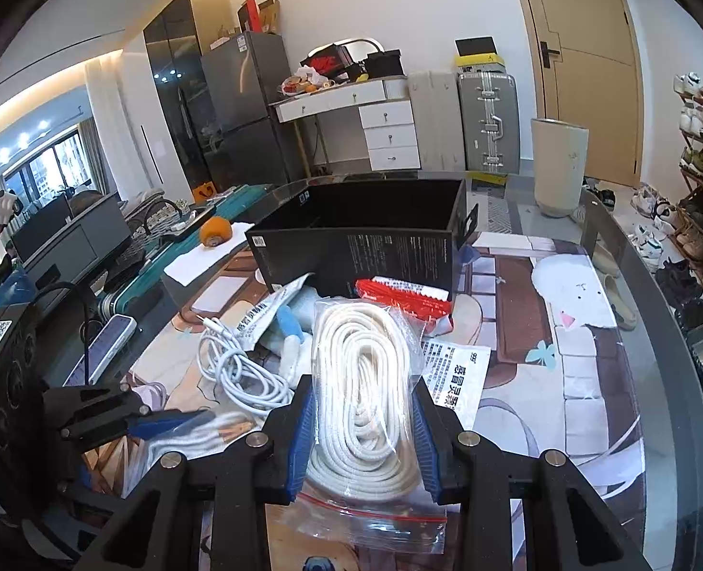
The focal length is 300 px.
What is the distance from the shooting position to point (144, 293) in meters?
0.395

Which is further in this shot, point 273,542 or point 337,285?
point 337,285

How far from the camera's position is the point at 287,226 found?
11.84 inches

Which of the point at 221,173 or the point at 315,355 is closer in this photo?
the point at 315,355

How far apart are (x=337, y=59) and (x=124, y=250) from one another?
199.5 cm

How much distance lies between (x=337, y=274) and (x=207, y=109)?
2.769 meters

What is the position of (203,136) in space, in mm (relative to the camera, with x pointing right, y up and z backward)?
(-1407, 1441, -2287)

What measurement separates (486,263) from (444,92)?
1.668 m

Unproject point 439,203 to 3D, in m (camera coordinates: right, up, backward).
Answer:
(0.087, 0.083, -0.278)

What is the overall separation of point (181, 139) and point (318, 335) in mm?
3209

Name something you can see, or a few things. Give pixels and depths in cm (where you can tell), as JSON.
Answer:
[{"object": "red packet", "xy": [402, 296]}, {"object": "phone", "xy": [108, 341]}, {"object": "printed leaflet", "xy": [458, 378], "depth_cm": 16.7}, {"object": "open black box", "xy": [362, 238], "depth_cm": 20.5}]

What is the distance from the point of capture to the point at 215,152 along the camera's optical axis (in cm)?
236.1

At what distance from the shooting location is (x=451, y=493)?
0.058m

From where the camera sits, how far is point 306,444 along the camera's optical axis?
3.42 inches

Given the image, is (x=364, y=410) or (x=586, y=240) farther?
(x=586, y=240)

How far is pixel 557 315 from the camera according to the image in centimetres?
19.3

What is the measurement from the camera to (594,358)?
0.151 meters

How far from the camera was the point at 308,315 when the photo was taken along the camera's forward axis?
8.73 inches
